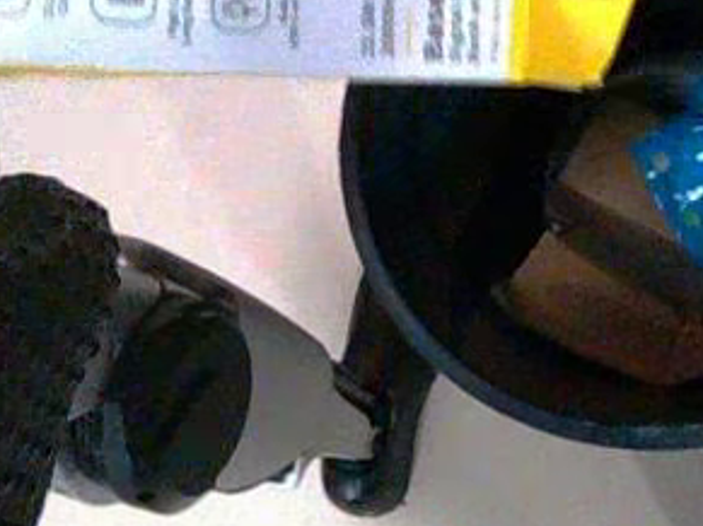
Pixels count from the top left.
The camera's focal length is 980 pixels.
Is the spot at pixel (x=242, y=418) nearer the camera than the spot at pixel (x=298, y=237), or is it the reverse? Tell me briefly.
The spot at pixel (x=242, y=418) sits closer.
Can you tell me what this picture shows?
A dark, round-rimmed container holding brown items and something shiny and blue sits on a pale surface, with a grey and black device at the left and a white and yellow printed item along the top.
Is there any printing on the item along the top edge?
Yes, there is.
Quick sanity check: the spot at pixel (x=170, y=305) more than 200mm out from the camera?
Yes
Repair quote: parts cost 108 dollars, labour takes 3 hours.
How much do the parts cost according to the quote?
108 dollars
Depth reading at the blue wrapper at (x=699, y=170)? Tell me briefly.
Approximately 518mm.
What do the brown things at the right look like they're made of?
They look like they're made of cardboard.
